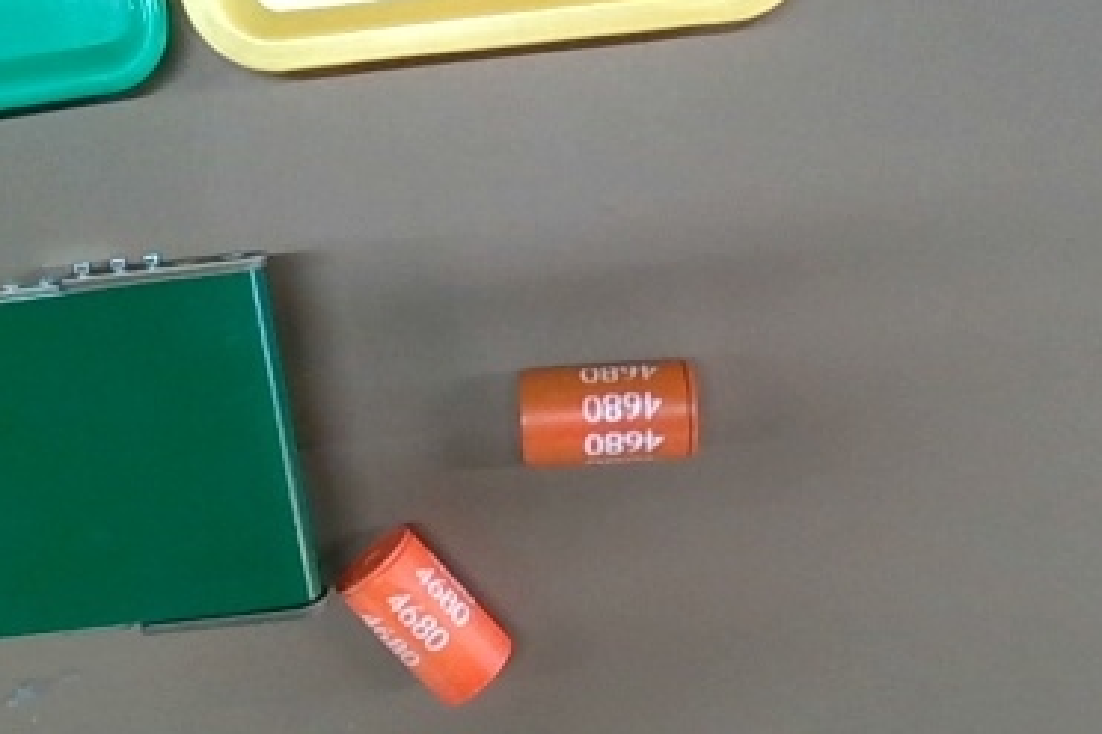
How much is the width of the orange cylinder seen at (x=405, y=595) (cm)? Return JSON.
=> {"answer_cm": 4.5}
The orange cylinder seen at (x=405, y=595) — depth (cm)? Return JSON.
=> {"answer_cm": 54.1}
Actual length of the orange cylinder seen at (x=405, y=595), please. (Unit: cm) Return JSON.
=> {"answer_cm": 8.7}
